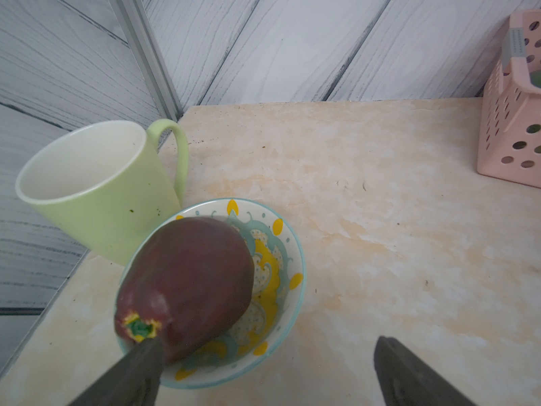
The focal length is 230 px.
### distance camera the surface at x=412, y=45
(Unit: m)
That's 0.327 m.

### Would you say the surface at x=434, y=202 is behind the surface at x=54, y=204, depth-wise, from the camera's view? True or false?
True.

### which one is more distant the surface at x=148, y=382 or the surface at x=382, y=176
The surface at x=382, y=176, it's more distant.

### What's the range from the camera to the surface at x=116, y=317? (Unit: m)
Its depth is about 0.101 m.

